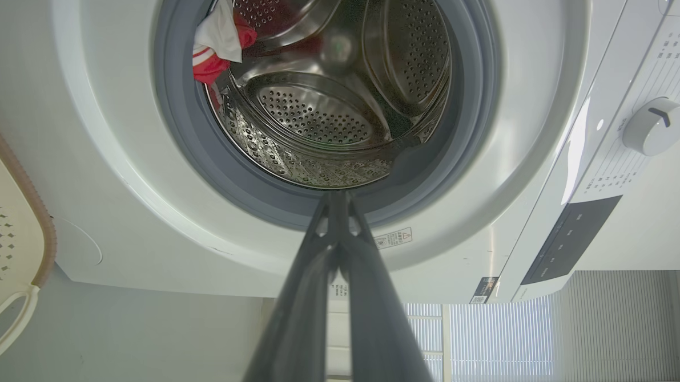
What's the z-distance of the surface at (563, 14) from the camera in cm?
Roughly 22.2 cm
40 cm — is the surface at (258, 137) closer than that to the camera?
No
The surface at (77, 362) and the surface at (438, 175): which one is nearer to the camera?
The surface at (438, 175)
How much more distant than the surface at (556, 62) is the surface at (393, 91) in cm?
Roughly 40.8 cm
